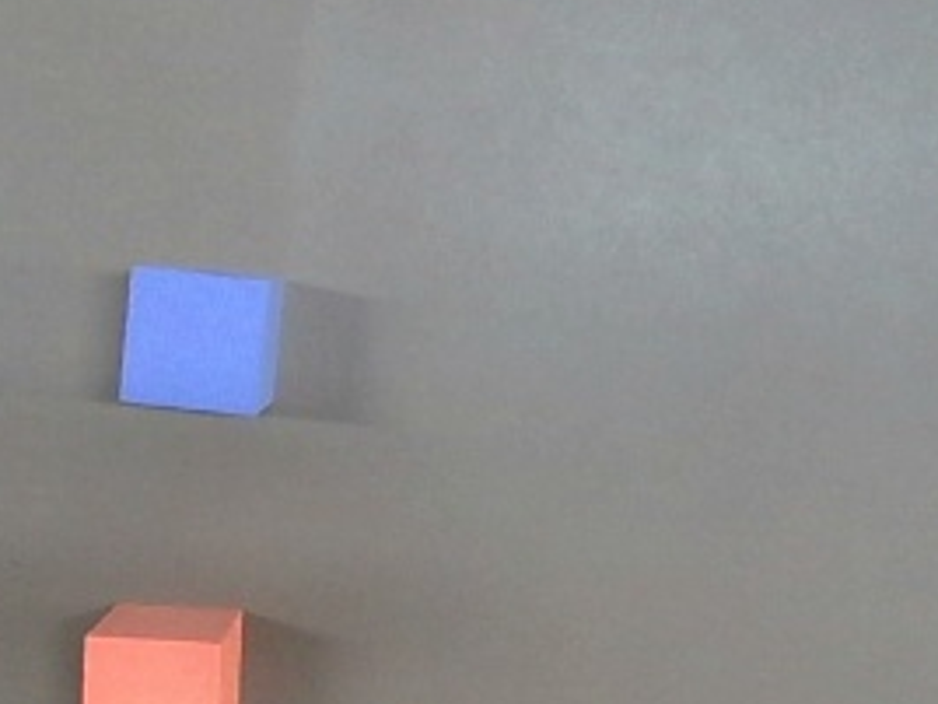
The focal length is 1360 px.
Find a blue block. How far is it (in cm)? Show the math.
Position in the image: (204, 330)
Endpoints: (128, 334), (278, 349)
Size in pixels = √((278 − 128)² + (349 − 334)²) = 151 px
Physical size ≈ 6.6 cm
Depth = focal length × physical size / size in pixels = 1360 × 6.6 / 151 = 59.4 cm
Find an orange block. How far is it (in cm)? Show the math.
Position in the image: (155, 663)
Endpoints: (86, 682), (236, 691)
Size in pixels = √((236 − 86)² + (691 − 682)²) = 150 px
Physical size ≈ 6.8 cm
Depth = focal length × physical size / size in pixels = 1360 × 6.8 / 150 = 61.7 cm
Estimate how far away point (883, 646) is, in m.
0.677
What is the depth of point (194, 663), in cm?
61.5
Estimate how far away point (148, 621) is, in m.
0.640
